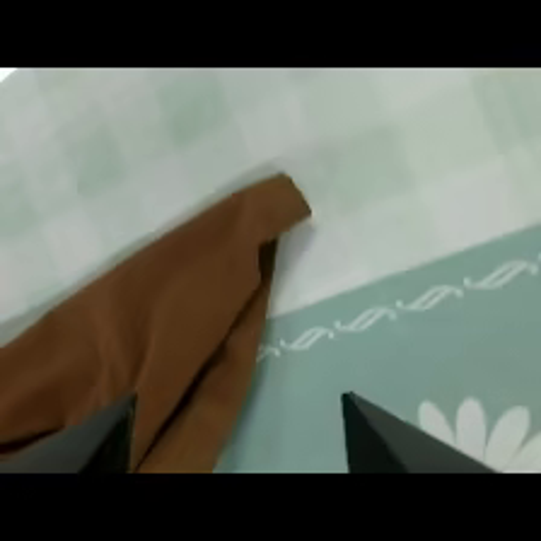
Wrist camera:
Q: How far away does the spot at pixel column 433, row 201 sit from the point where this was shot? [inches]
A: 11.3 inches
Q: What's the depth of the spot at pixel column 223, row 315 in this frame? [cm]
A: 33.1 centimetres
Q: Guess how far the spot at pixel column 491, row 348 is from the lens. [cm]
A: 28.5 centimetres
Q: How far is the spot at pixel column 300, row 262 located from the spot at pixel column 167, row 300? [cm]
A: 8.5 centimetres
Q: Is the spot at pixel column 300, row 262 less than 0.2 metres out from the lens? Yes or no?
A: no
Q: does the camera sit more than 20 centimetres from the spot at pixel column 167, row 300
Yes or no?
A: yes
